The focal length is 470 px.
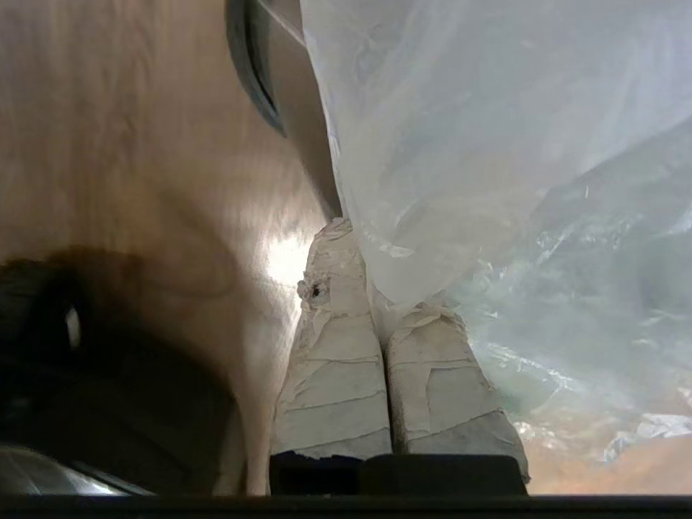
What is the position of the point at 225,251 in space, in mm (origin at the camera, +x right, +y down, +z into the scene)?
(-141, -8, 538)

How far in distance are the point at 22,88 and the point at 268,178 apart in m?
0.251

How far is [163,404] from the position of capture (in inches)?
17.96

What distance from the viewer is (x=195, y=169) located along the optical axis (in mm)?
485

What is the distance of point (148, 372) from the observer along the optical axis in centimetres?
53.0

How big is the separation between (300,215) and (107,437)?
282mm

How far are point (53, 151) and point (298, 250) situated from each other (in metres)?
0.277

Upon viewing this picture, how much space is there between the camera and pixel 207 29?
417 millimetres

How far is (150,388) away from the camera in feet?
1.602

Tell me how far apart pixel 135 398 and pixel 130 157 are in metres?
0.244

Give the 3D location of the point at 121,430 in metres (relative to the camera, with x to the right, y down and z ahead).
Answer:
(-0.190, 0.145, 0.384)

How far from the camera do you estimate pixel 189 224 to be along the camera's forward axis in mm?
519

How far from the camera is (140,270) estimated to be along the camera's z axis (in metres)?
0.549

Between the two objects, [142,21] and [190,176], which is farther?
[190,176]

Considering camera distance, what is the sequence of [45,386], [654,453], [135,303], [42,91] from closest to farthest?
[45,386] → [42,91] → [135,303] → [654,453]

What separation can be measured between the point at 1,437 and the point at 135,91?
0.319m

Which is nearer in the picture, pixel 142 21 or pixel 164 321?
pixel 142 21

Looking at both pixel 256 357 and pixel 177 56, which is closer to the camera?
pixel 177 56

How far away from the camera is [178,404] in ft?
1.593

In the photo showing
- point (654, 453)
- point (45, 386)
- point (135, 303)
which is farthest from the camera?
point (654, 453)

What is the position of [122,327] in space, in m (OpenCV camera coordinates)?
(-0.292, 0.089, 0.593)

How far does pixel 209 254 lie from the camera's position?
539 millimetres

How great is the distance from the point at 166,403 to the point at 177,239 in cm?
18.1
